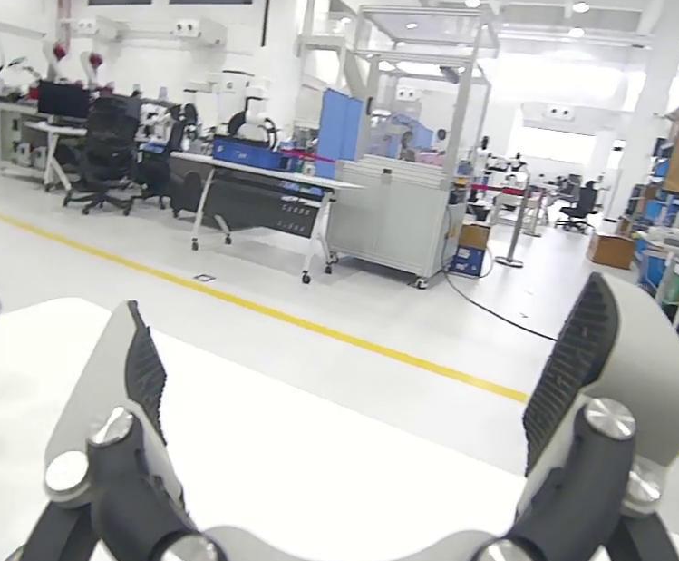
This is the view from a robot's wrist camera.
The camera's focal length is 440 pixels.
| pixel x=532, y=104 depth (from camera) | 23ft |
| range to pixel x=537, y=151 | 24ft |
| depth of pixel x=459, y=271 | 14ft |
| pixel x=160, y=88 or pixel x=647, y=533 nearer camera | pixel x=647, y=533 |
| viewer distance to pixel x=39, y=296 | 8ft |
